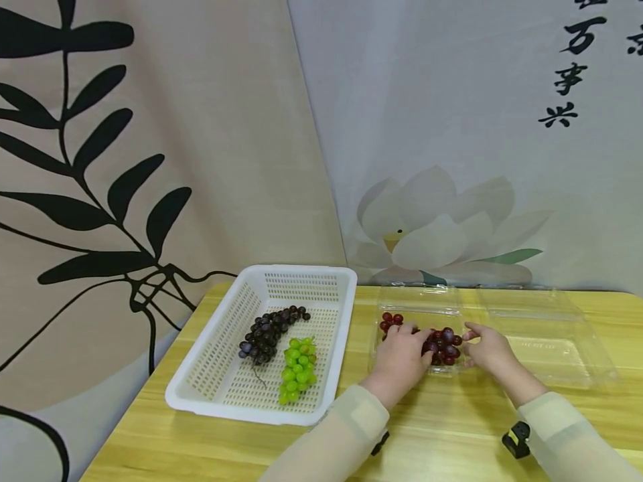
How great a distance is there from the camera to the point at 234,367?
62.8 cm

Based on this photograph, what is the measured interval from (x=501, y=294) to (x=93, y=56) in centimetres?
86.3

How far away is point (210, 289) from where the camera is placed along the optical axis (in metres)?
0.837

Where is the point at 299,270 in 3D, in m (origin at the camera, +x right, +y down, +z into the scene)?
(-0.047, 0.072, 0.714)

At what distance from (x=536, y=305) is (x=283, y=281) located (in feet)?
1.787

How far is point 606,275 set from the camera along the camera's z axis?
2.076 feet

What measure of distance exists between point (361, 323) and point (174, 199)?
46.8 centimetres

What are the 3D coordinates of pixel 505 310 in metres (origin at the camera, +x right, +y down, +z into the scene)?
(0.379, 0.158, 0.639)

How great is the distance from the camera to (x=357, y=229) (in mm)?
663

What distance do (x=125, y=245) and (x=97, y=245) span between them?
50 mm

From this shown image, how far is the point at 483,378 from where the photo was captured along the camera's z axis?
0.548 m

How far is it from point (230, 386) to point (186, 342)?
189 millimetres

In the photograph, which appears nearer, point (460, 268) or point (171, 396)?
point (171, 396)

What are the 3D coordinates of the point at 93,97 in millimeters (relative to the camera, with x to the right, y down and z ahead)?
(-345, -242, 508)

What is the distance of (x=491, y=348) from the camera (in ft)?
1.512

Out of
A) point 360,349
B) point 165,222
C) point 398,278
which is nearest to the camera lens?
point 360,349

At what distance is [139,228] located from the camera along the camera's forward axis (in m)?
0.634

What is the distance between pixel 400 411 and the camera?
0.523 meters

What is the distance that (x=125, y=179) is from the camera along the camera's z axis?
0.597 meters

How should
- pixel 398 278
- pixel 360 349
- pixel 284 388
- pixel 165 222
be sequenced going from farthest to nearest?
pixel 398 278 → pixel 165 222 → pixel 360 349 → pixel 284 388

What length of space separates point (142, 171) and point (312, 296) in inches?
17.11

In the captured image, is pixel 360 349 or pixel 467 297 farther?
pixel 467 297

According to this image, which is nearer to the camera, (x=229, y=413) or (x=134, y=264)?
(x=229, y=413)
